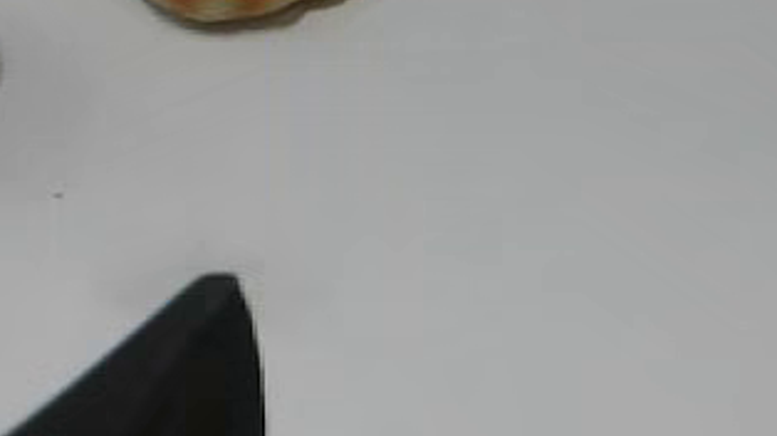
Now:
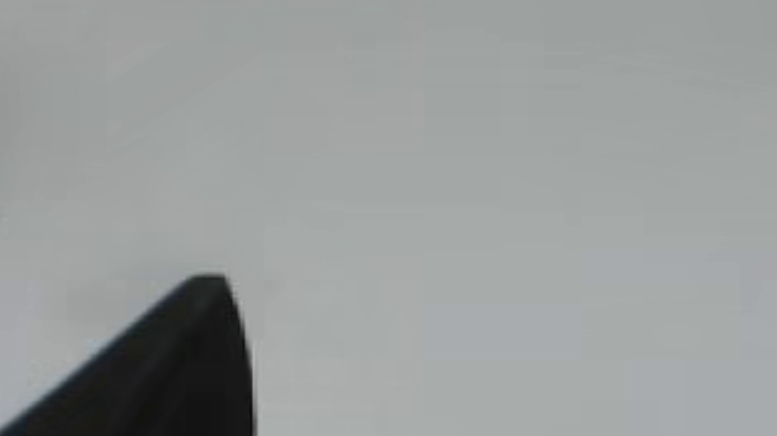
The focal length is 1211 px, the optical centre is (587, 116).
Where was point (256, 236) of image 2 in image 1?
[305, 244]
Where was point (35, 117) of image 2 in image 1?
[106, 104]
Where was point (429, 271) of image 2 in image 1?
[469, 299]
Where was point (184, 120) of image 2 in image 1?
[248, 124]
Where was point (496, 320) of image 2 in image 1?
[529, 355]
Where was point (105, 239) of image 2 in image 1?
[159, 228]
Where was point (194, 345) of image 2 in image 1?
on the gripper
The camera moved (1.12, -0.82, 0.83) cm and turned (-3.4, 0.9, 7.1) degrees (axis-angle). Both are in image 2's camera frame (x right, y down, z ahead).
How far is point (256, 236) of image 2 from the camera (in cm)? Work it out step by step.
In image 1: (305, 244)
Lens distortion: small
Without the rotation = (305, 244) rotated by (3.4, -0.9, -7.1) degrees = (300, 207)
Parallax in x = 300 - 256 = 44 px
Pixels from centre = 300 - 587 = -287 px
Depth = (focal length * move right - pixels from centre * move ahead) / parallax = (1211 * 1.12 - (-287) * 0.83) / 44 = (1356.32 - (-238.21)) / 44 = 1594.53 / 44 = 36.2 cm
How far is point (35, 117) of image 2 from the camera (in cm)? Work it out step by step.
In image 1: (106, 104)
Lens distortion: small
Without the rotation = (106, 104) rotated by (3.4, -0.9, -7.1) degrees = (81, 93)
Parallax in x = 81 - 35 = 46 px
Pixels from centre = 81 - 587 = -506 px
Depth = (focal length * move right - pixels from centre * move ahead) / parallax = (1211 * 1.12 - (-506) * 0.83) / 46 = (1356.32 - (-419.98)) / 46 = 1776.3 / 46 = 38.6 cm
